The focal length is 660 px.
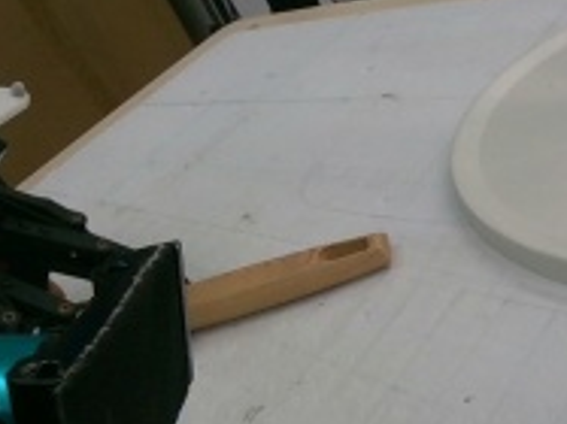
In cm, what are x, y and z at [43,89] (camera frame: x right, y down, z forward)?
(-65.4, -33.5, 191.1)

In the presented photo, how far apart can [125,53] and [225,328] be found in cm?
184.5

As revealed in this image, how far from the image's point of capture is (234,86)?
564mm

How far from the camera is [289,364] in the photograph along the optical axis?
25.7 centimetres

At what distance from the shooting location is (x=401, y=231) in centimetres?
29.1

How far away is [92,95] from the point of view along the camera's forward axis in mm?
1977

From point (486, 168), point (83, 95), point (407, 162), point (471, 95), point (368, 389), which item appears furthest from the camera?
point (83, 95)

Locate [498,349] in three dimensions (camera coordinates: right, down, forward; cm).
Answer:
(7.2, 4.6, 21.3)

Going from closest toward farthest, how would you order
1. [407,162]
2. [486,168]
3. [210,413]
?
[210,413] < [486,168] < [407,162]

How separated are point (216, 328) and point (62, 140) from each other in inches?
69.57

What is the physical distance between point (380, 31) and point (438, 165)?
8.64 inches

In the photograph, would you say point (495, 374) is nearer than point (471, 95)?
Yes

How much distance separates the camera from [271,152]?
424 mm

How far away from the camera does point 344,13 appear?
0.588 m

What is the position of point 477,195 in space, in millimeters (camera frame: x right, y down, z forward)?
(80, -7, 265)

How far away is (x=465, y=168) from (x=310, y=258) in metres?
0.079

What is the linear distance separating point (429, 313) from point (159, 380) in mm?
169

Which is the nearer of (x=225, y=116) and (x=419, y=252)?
(x=419, y=252)

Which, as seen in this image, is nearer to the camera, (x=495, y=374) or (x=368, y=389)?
(x=495, y=374)

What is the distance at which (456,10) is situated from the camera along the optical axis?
1.541 feet

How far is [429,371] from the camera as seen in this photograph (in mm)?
220

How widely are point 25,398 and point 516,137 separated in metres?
0.260

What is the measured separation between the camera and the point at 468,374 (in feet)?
0.691
